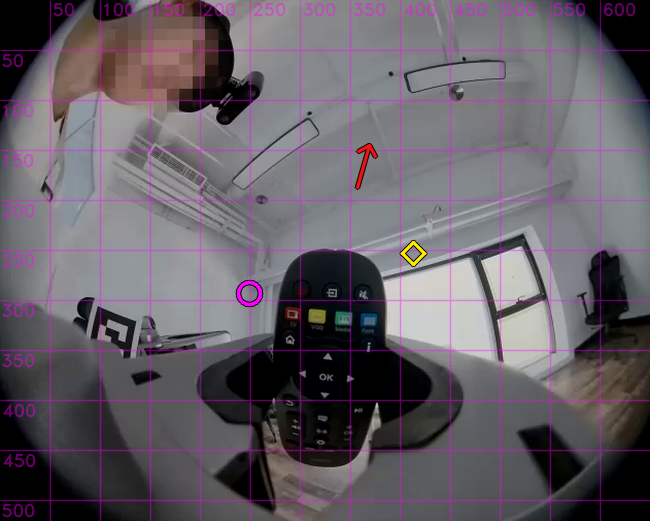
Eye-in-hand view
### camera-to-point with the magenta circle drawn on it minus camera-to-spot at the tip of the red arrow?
1.01 m

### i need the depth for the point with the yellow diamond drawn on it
1.84 m

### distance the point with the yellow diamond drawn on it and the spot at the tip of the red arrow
1.59 m

